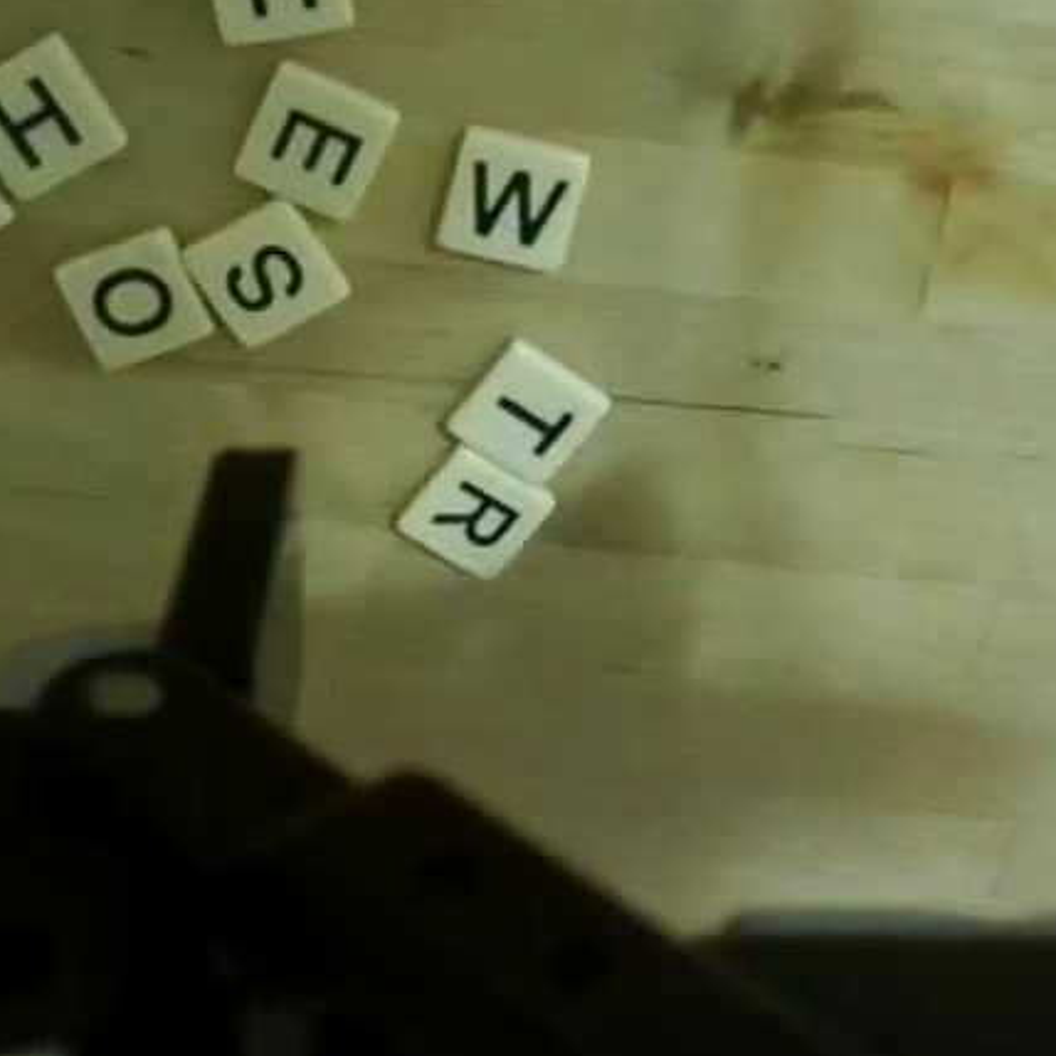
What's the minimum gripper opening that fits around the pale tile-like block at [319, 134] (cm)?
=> 1.9 cm
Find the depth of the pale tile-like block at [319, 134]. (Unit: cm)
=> 25.8 cm
